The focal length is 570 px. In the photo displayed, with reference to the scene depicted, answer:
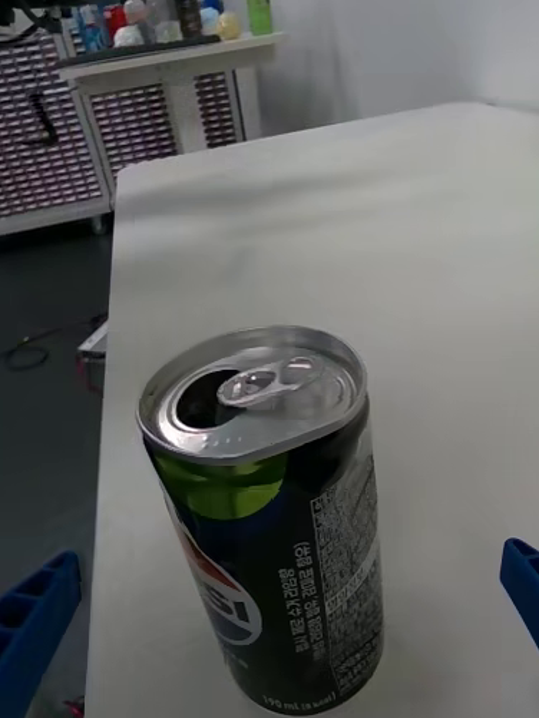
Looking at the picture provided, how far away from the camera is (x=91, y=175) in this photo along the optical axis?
11.417 ft

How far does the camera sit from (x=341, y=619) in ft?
0.465

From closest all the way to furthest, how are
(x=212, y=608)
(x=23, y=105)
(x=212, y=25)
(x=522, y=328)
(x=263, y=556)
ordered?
1. (x=263, y=556)
2. (x=212, y=608)
3. (x=522, y=328)
4. (x=212, y=25)
5. (x=23, y=105)

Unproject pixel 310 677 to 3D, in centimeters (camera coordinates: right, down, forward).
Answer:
(1.1, 8.6, 14.6)

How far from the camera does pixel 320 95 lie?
1.864 metres

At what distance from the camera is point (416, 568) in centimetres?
19.5

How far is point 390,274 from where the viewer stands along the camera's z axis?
41.6 cm

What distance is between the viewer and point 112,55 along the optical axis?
1.468m

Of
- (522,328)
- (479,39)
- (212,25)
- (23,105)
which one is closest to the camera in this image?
(522,328)

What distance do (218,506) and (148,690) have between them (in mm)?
98

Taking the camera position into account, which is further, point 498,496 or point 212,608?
point 498,496

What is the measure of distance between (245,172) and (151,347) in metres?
0.450

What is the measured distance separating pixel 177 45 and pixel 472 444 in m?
1.568

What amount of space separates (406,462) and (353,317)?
14.3cm

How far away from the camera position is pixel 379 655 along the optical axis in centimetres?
16.5

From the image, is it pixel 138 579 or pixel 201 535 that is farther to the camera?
pixel 138 579

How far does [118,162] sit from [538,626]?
12.119ft

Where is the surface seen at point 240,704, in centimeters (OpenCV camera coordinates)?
(-0.9, 10.5, 16.3)

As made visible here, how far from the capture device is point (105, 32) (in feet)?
5.646

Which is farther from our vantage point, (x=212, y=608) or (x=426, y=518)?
(x=426, y=518)

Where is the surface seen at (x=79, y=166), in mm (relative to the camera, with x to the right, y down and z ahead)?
(-1117, -1128, 3442)

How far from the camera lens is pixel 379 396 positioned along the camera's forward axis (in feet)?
0.947

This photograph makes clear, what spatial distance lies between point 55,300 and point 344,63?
1786 mm
